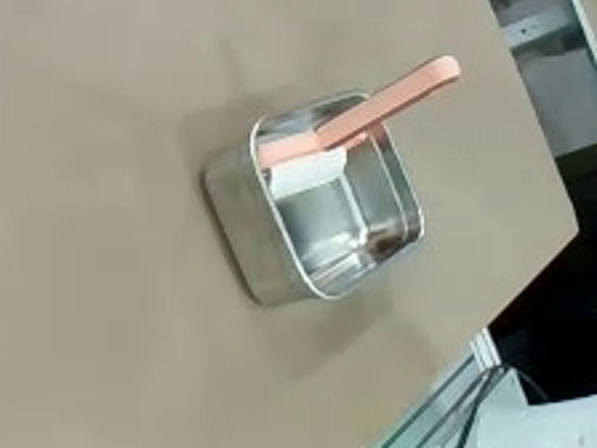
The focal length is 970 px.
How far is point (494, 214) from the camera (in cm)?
99.8
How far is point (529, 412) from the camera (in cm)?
112.0
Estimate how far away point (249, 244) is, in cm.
62.7
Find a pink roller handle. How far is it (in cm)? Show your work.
Pixel: (430, 76)
Endpoints: (259, 166), (460, 68)
Size in the image = sqrt((460 - 259)^2 + (166 - 68)^2) = 224 px
Actual size: about 14.5 cm
Depth = focal length * actual size / size in the image = 970 * 14.5 / 224 = 62.8 cm
